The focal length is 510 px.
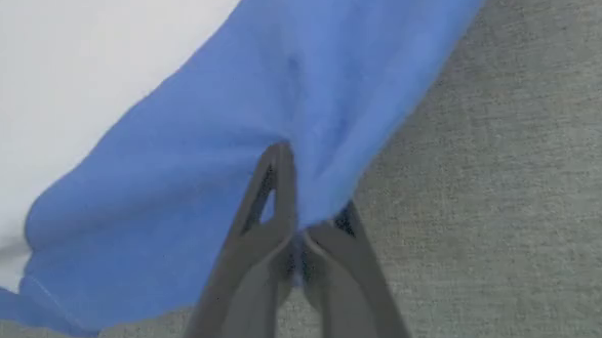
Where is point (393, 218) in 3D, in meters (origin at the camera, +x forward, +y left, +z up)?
(0.158, -0.028, -0.015)

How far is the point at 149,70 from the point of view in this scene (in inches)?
8.74

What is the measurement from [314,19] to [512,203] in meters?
0.076

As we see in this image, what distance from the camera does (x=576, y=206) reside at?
0.442ft

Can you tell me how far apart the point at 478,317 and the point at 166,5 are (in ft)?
0.609

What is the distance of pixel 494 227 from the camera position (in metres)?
0.143

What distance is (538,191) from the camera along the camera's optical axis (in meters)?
0.139

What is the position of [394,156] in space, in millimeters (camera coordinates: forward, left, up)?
(163, -30, 4)

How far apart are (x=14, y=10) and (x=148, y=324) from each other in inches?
9.80

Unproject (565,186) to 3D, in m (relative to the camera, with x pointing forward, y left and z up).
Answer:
(0.137, -0.070, -0.004)

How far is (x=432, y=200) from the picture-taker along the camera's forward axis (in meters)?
0.153

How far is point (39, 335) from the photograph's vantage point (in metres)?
0.235

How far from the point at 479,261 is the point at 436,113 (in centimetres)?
4.6

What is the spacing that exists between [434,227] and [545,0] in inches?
3.05

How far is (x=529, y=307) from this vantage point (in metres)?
0.135

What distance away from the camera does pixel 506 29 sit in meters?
0.155

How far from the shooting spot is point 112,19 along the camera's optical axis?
258 millimetres
